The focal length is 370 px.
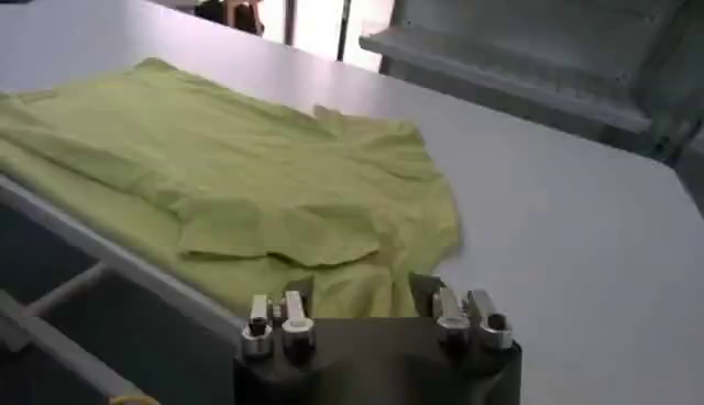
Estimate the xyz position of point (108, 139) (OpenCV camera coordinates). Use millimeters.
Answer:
(-262, -74, 381)

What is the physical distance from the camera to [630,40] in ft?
3.919

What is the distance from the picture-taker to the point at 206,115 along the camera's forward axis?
1.510 feet

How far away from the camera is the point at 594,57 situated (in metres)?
1.257

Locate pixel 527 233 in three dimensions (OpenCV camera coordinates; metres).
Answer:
(0.175, 0.025, 0.371)

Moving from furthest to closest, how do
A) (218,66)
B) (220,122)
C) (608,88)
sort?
(608,88)
(218,66)
(220,122)

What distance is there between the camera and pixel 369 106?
0.572 metres

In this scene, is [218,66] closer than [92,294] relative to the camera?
Yes

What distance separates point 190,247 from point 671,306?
1.350 feet

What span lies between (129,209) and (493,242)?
0.329 meters

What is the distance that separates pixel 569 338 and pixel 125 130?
47.4cm

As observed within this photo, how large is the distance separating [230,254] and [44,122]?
28.0cm

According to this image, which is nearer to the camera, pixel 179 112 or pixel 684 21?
pixel 179 112

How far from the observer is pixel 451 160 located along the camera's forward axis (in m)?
0.471

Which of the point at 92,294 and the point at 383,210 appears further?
the point at 92,294

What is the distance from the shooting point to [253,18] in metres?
1.722

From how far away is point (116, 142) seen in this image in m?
0.377

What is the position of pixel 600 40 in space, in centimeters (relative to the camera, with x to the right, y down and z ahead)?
(83.0, -57.6, 122.9)

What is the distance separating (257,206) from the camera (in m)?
0.314

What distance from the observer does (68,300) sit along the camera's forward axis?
3.015 ft

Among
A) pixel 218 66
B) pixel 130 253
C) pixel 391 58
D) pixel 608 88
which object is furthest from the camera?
pixel 391 58

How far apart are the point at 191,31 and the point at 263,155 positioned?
1.711 ft

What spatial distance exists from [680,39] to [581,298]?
1181mm
